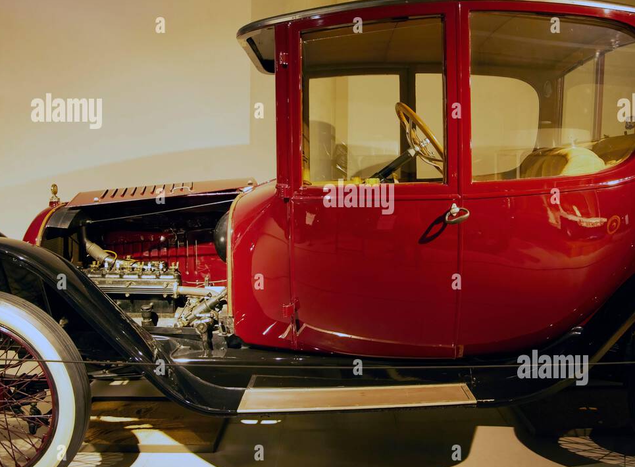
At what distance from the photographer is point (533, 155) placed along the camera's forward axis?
1.97 metres

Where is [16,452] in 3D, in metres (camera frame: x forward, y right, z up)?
(2.12, -1.31, -0.96)

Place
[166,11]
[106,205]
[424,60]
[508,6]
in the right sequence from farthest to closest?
[166,11] > [106,205] > [424,60] > [508,6]

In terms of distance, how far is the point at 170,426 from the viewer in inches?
91.0

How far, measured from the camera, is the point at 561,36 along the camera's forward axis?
1829 millimetres

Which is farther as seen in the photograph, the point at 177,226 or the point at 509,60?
the point at 177,226

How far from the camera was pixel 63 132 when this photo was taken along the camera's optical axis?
393cm

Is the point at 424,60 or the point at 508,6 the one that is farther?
the point at 424,60

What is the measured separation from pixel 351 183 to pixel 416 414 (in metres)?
1.34

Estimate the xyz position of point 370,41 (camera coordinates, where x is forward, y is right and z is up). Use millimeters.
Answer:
(1889, 229, 821)

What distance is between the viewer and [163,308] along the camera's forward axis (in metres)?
2.37

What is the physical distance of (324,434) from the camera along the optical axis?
2.18 m

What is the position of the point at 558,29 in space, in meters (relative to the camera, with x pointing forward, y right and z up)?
(1.77, 1.01, 0.85)

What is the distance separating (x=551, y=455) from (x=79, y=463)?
2.08 m

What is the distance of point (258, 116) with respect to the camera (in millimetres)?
3780

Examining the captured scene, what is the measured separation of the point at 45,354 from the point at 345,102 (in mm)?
1624

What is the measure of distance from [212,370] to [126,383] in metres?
0.94

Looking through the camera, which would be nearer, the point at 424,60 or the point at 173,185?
the point at 424,60

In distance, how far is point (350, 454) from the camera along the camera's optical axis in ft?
6.61

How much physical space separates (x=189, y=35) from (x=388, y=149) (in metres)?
2.47

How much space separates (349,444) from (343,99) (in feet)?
5.33

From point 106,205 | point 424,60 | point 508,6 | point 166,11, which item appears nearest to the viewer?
point 508,6

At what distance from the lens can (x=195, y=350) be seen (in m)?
2.11
